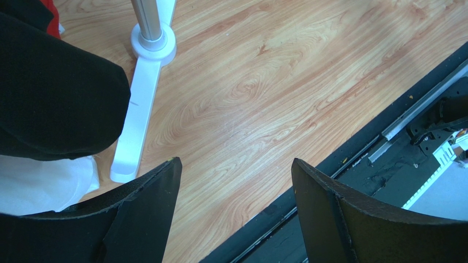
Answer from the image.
[INFO] L/R of the black garment located at (x=49, y=98) w.r.t. gripper: Left
[INFO] remaining stroke from the gripper tips to the garment rack located at (x=137, y=120): 12.5 centimeters
[INFO] the garment rack located at (x=137, y=120) lateral displacement from the fingertips: Left 12.8 centimeters
